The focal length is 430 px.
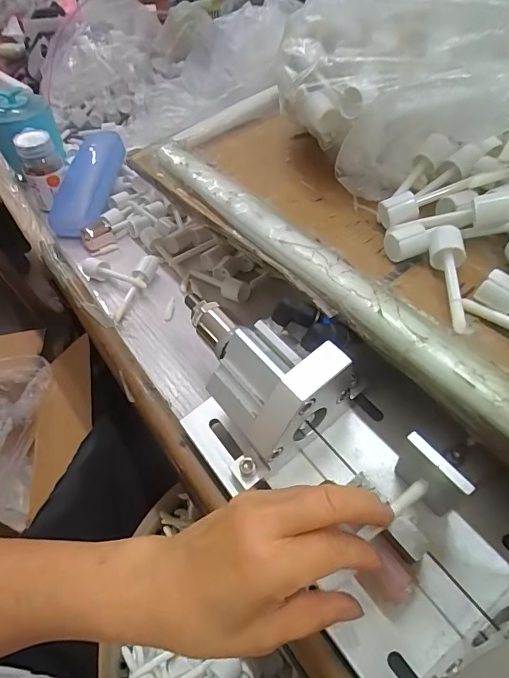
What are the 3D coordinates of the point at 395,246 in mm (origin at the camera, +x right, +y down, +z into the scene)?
(93, -61, 282)

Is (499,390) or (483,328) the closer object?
(499,390)

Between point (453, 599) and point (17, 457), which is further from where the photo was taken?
point (17, 457)

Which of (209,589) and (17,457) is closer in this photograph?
(209,589)

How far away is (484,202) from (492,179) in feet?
0.111

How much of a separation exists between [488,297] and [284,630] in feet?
0.671

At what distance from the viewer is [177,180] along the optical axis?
37.4cm

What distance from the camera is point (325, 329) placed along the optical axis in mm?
255

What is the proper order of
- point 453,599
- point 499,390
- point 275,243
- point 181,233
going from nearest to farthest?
1. point 499,390
2. point 453,599
3. point 275,243
4. point 181,233

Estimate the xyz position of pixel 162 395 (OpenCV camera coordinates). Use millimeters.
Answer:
(-75, 46, 350)

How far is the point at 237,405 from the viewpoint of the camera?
0.268m

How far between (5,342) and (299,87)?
971mm

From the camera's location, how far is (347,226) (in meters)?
0.317

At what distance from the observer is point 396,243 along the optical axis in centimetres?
28.1

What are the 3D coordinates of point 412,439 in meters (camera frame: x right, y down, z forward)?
(0.081, 0.051, 0.219)

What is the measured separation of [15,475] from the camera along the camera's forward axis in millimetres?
651

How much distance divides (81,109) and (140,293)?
16.57 inches

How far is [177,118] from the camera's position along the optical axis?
0.532m

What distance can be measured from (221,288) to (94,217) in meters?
0.187

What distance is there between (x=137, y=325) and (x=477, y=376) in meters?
0.296

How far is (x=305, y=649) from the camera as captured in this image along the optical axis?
0.777 feet

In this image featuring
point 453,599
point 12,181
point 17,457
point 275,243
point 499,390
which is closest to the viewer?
point 499,390

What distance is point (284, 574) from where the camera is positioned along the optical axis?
0.181 metres
